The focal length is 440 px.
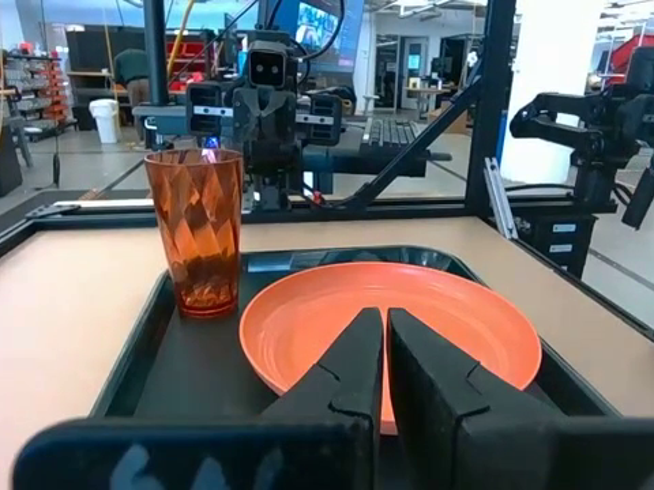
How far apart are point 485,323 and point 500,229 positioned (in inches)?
12.07

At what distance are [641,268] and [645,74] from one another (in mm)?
2178

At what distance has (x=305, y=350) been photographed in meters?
0.372

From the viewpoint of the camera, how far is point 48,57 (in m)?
4.200

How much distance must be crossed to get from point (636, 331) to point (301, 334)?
12.93 inches

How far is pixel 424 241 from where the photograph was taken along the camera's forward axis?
0.635m

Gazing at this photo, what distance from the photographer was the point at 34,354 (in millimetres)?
387

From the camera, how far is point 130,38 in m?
4.347

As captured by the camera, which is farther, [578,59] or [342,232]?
[578,59]

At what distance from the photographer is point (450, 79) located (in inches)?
163.72

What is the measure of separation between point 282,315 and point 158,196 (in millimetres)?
154

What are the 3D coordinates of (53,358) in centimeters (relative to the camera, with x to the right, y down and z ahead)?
(-23.3, 9.7, 38.3)

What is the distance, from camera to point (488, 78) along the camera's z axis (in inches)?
27.20

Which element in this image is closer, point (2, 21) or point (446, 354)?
point (446, 354)

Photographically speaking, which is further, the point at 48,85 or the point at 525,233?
the point at 48,85

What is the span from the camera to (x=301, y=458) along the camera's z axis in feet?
0.115

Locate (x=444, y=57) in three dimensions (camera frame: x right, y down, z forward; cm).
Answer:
(111.0, -176.0, 410.2)

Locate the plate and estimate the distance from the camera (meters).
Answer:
(450,317), 0.420 meters
